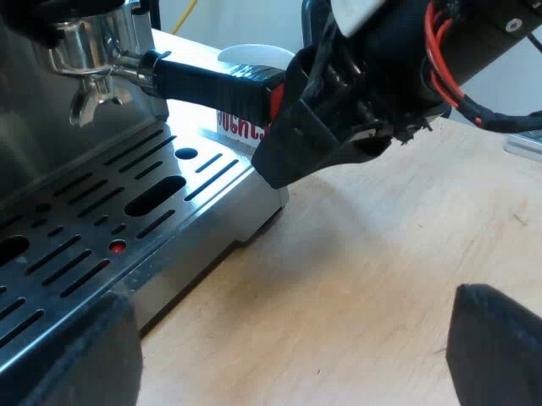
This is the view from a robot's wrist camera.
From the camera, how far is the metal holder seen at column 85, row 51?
284 mm
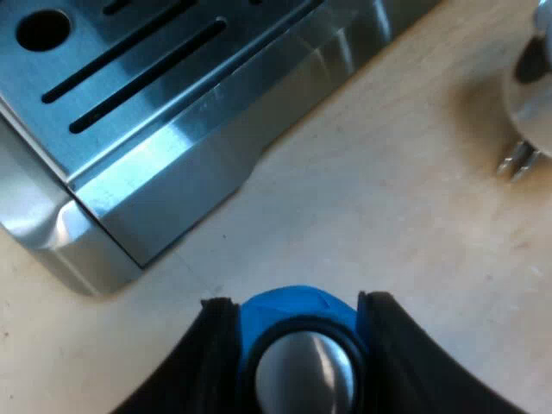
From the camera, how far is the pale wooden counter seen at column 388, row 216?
227 mm
